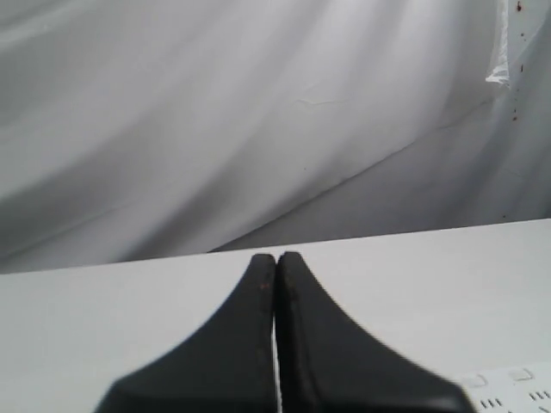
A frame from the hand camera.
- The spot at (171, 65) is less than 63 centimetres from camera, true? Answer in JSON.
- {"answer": false}
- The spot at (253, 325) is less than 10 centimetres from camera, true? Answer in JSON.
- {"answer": true}
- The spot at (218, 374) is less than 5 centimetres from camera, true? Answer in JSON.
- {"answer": false}
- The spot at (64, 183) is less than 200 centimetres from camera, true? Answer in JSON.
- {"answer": true}
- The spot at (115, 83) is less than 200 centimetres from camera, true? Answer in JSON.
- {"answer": true}
